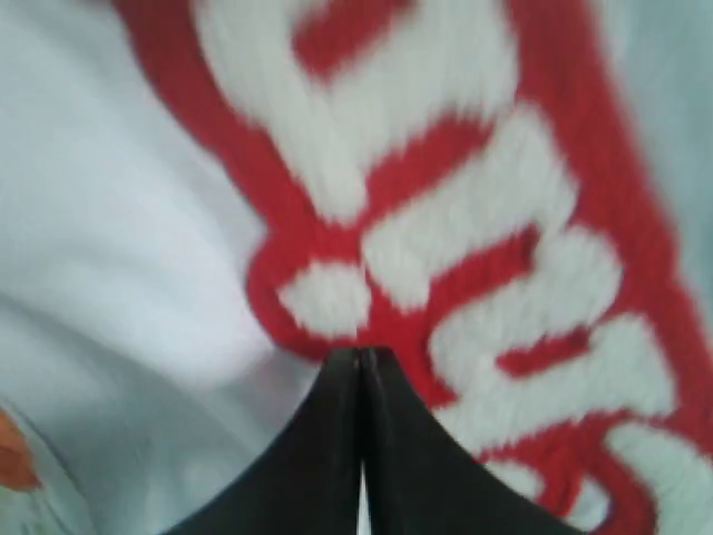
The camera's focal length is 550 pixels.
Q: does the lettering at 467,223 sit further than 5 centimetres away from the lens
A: yes
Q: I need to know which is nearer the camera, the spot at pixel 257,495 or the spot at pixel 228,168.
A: the spot at pixel 257,495
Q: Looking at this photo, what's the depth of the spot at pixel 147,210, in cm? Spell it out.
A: thirteen centimetres
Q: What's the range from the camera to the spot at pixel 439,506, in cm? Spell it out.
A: six centimetres
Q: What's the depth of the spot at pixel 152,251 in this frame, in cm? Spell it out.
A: fourteen centimetres
